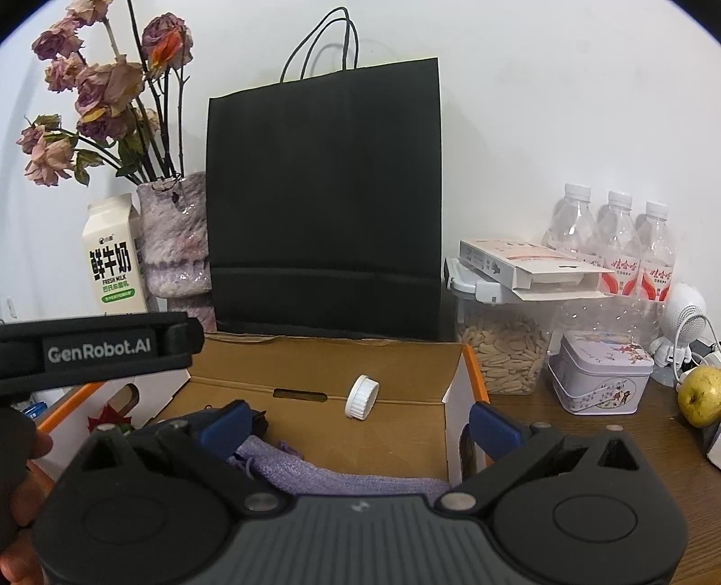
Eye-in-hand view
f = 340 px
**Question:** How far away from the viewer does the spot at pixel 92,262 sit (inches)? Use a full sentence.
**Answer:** The spot at pixel 92,262 is at a depth of 12.4 inches.

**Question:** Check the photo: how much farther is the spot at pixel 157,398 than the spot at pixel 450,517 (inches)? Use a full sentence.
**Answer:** The range offset of the spot at pixel 157,398 beyond the spot at pixel 450,517 is 9.7 inches.

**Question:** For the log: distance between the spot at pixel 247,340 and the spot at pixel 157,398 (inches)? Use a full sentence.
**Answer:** Taking depth into account, the spot at pixel 247,340 and the spot at pixel 157,398 are 4.7 inches apart.

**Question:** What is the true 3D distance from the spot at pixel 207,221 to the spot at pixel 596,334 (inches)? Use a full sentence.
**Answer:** The vector from the spot at pixel 207,221 to the spot at pixel 596,334 has a length of 17.9 inches.

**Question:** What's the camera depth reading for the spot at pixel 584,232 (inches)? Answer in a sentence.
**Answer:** The distance between the camera and the spot at pixel 584,232 comes out to 12.6 inches.

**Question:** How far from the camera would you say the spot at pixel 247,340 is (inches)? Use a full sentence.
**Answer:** The range from the camera to the spot at pixel 247,340 is 12.7 inches.

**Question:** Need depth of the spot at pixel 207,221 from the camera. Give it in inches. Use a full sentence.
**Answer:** In this image, the depth of the spot at pixel 207,221 is roughly 13.0 inches.

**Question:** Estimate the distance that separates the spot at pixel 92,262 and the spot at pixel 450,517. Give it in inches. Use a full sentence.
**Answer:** The direct distance between the spot at pixel 92,262 and the spot at pixel 450,517 works out to 18.0 inches.

